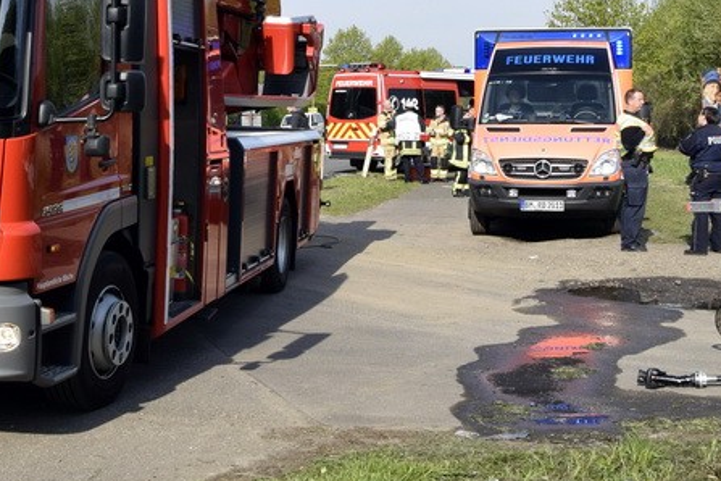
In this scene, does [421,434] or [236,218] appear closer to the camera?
[421,434]

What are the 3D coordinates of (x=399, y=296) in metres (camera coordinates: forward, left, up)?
(12.32, -0.34, -0.50)

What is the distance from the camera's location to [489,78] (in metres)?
18.4

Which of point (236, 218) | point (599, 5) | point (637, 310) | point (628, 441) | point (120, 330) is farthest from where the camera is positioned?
point (599, 5)

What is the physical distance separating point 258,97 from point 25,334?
19.7 ft

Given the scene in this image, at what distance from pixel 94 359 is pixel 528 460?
2.43 meters

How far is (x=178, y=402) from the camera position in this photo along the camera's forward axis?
7657 millimetres

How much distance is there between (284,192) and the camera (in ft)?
40.0

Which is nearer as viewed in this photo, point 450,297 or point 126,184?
point 126,184

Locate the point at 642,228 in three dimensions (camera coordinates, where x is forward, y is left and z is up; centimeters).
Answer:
(1803, -365, 18)

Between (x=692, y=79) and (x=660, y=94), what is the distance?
6580 millimetres

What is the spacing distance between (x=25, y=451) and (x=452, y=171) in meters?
26.9

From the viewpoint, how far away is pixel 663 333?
10.5 m

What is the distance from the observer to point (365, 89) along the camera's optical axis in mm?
36702

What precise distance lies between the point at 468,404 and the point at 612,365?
1.66m

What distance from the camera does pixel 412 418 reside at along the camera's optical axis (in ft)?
24.3

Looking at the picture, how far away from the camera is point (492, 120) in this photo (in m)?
18.1

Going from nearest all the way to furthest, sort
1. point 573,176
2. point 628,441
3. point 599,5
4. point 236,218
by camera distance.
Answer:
point 628,441
point 236,218
point 573,176
point 599,5

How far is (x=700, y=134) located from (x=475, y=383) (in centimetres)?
855

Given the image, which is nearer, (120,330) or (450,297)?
(120,330)

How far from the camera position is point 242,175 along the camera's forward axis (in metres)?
10.1

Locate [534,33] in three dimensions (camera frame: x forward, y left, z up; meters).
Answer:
(18.72, -2.39, 2.87)

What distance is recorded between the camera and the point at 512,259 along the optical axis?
1566cm
